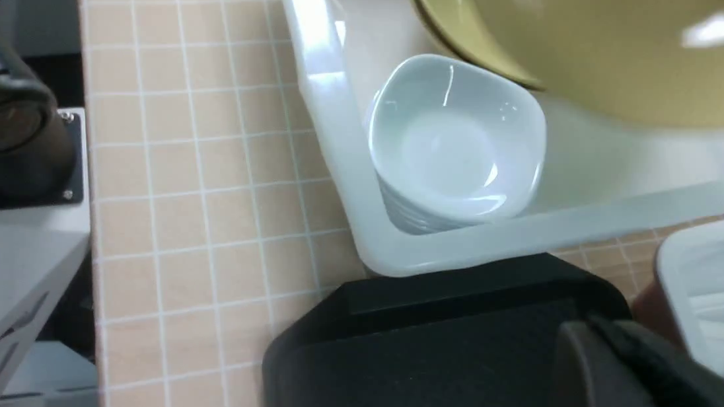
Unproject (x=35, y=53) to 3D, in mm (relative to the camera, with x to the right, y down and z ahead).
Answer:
(-657, -303, 1239)

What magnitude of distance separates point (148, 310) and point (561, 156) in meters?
0.379

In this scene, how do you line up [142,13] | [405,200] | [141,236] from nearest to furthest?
[405,200] → [141,236] → [142,13]

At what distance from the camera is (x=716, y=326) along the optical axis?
50.5cm

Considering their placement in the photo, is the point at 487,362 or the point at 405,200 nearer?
the point at 405,200

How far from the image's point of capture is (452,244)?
0.359m

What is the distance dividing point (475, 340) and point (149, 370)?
25.1 cm

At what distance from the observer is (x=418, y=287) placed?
46.4cm

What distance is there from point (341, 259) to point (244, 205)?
0.301 feet

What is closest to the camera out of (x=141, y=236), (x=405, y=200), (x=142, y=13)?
(x=405, y=200)

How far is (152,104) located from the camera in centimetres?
52.5

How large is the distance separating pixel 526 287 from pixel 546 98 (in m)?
0.196

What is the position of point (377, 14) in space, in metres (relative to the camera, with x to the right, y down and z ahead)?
(0.015, -0.186, 0.594)

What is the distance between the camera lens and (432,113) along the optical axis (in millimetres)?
451

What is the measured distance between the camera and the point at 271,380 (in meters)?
0.440

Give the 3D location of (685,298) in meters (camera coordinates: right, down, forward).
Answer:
(0.235, 0.069, 0.430)

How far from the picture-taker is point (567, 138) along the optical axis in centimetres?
56.0

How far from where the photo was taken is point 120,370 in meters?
0.438

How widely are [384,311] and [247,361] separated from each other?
0.360 ft

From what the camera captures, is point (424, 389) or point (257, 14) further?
point (257, 14)

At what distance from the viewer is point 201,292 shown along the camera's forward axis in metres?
0.468

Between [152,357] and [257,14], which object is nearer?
[152,357]

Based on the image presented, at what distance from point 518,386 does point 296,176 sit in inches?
9.93
